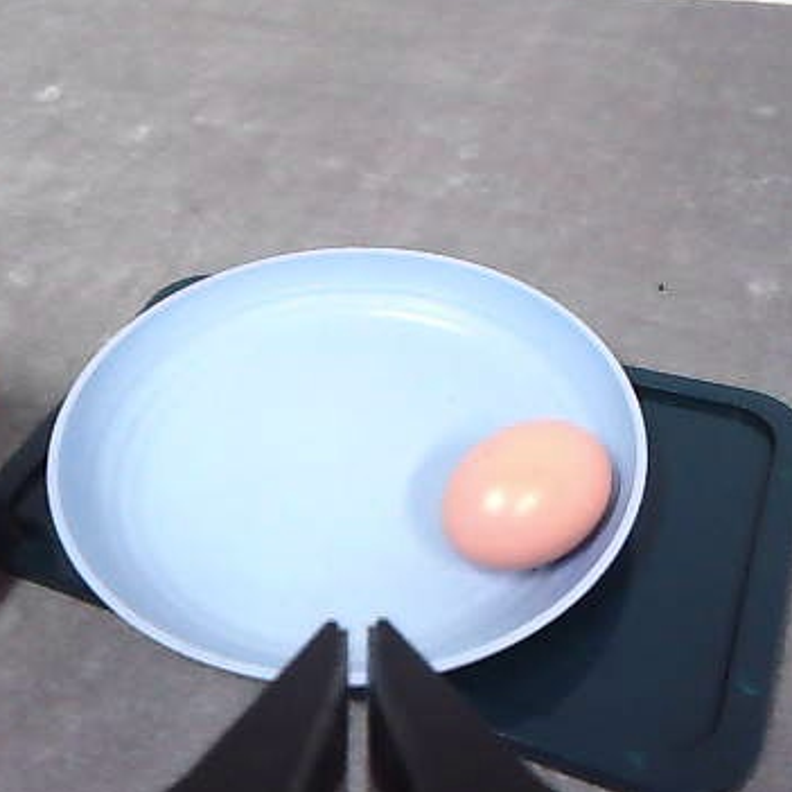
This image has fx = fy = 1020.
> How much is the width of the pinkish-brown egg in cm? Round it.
5 centimeters
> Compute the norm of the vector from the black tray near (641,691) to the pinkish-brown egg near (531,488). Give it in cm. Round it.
7 centimeters
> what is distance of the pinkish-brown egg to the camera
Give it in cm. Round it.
30 centimeters
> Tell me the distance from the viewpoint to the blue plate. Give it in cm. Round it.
37 centimeters
